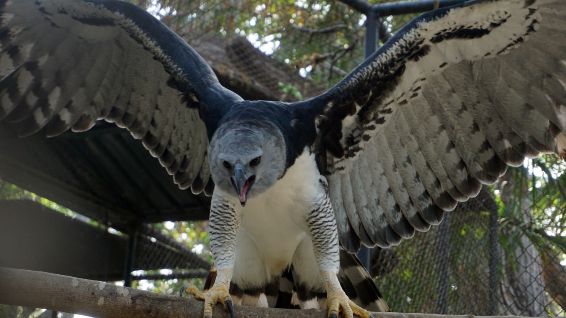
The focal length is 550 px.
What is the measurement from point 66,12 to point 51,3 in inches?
3.9

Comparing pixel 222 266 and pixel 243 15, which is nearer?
pixel 222 266

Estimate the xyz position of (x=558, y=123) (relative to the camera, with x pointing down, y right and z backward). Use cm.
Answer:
(-21, 160, -317)

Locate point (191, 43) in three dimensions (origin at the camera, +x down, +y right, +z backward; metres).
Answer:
(-1.04, -0.83, -4.92)

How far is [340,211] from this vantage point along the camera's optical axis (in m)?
3.72

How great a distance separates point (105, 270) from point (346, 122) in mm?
2881

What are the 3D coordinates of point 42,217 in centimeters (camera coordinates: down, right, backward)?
(45, -184, -417)

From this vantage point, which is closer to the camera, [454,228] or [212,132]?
[212,132]

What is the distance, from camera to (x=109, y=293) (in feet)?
7.61

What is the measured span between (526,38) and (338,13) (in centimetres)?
312

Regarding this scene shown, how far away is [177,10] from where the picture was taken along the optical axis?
4281mm

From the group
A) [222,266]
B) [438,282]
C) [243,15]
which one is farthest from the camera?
[243,15]

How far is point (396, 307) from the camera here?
4414 mm

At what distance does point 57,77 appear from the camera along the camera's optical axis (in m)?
3.83

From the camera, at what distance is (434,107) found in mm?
3473

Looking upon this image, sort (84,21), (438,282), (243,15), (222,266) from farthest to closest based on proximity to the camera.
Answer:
(243,15) > (438,282) > (84,21) > (222,266)

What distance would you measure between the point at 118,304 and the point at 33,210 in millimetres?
2102

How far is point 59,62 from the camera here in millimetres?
3812

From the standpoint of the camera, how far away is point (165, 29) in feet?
11.7

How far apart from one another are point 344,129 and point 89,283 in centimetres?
183

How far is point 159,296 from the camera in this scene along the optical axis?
95.0 inches

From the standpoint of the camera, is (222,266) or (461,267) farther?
(461,267)

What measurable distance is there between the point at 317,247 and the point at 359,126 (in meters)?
0.86
